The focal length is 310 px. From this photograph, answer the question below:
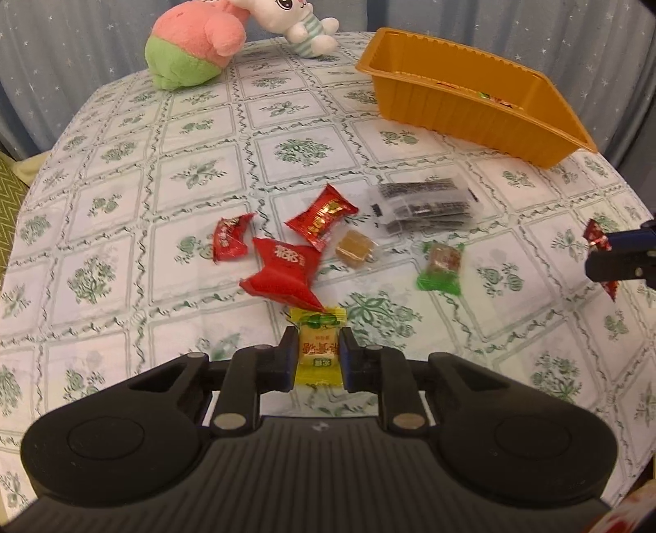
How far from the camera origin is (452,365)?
0.087 meters

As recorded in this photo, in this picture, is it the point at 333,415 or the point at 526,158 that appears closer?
the point at 333,415

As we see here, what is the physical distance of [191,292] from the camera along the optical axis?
0.621ft

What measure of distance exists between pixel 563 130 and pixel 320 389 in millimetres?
386

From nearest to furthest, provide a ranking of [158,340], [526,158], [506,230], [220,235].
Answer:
[158,340] < [220,235] < [506,230] < [526,158]

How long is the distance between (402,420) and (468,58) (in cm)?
46.8

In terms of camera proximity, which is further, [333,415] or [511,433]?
[333,415]

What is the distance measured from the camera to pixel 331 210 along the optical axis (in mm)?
208

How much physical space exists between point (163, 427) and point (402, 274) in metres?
0.171

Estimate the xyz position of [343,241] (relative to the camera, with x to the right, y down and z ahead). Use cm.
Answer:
(1.5, -1.2, 19.8)

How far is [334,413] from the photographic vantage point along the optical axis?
148mm

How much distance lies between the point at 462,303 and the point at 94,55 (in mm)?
993

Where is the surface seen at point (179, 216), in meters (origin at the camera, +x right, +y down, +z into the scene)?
(-0.113, -0.035, 0.227)

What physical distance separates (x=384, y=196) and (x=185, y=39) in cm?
33.8

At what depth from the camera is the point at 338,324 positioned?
15.0 cm

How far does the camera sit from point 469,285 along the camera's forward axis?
0.191 m

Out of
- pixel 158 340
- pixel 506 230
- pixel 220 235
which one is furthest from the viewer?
pixel 506 230

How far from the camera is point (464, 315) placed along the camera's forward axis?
17.9cm

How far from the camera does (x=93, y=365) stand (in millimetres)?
155

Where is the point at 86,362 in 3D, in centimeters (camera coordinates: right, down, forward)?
(-15.9, 7.0, 15.5)

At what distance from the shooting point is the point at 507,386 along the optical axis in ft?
0.222

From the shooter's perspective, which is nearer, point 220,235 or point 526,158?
point 220,235

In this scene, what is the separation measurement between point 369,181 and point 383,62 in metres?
0.198
